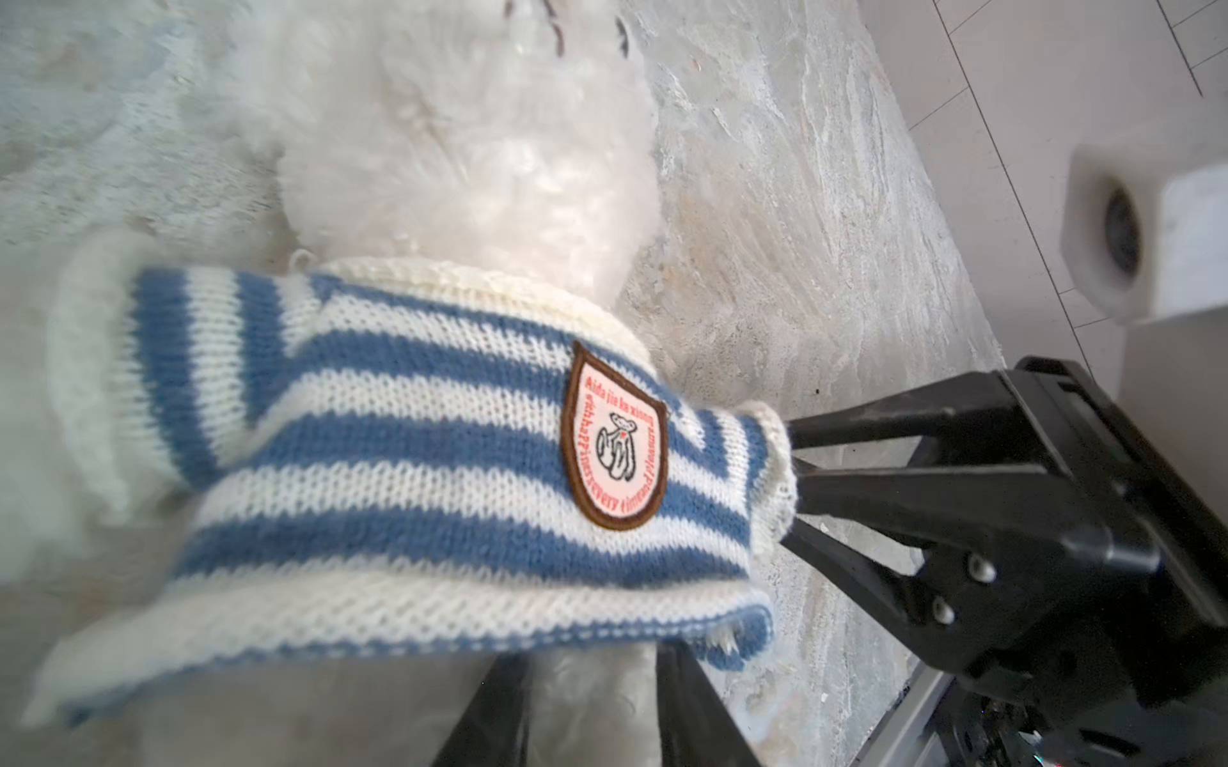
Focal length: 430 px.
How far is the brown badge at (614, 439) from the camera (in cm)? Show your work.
Physical span ≈ 3.4 cm
Endpoints: (614, 370), (614, 528)
Span in the image = 528 - 370 = 158 px
Depth = focal length * physical span / span in the image = 430 * 3.4 / 158 = 9.3 cm
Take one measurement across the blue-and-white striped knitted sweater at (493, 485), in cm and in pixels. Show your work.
Physical span ≈ 16.6 cm
Endpoints: (97, 491), (793, 482)
Span in the image = sqrt((793 - 97)^2 + (491 - 482)^2) = 696 px
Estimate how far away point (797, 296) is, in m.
0.299
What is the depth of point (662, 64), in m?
0.282
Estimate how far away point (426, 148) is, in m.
0.095
